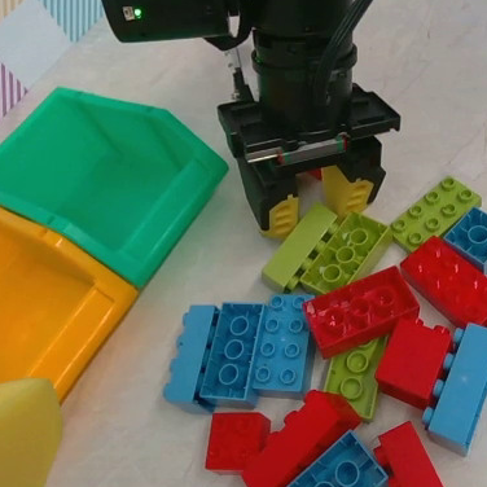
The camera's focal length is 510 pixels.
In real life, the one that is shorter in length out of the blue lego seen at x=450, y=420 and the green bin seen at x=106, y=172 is the blue lego.
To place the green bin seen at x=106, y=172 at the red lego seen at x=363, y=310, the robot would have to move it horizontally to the right in the image.
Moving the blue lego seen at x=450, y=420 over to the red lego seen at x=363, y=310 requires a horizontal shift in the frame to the left.
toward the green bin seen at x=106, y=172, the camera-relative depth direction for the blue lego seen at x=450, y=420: farther
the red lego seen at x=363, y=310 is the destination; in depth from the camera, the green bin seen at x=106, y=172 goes closer
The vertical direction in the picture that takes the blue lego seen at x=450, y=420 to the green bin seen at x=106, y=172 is up.
